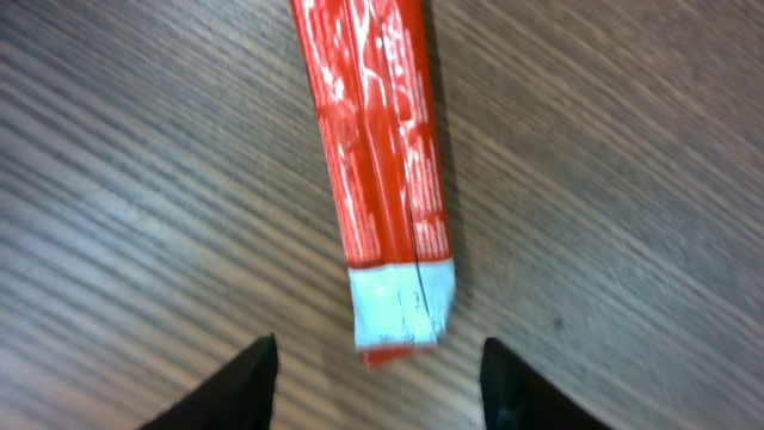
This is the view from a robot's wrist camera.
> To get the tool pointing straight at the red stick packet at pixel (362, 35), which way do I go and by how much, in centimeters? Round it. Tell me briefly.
0 cm left and 7 cm up, then it's aligned.
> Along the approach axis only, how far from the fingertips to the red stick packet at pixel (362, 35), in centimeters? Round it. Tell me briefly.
About 2 cm along the axis.
